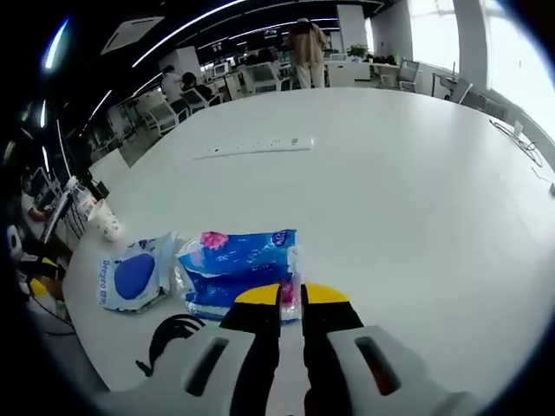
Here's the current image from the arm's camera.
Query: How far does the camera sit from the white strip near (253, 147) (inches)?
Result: 15.1 in.
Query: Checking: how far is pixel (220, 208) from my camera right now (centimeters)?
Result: 26.9 cm.
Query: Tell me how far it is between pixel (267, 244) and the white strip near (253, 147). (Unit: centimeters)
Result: 25.6 cm.
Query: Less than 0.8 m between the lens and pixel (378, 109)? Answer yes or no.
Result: Yes.
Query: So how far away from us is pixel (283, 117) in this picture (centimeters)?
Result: 49.6 cm.
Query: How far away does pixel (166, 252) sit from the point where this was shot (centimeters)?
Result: 19.2 cm.
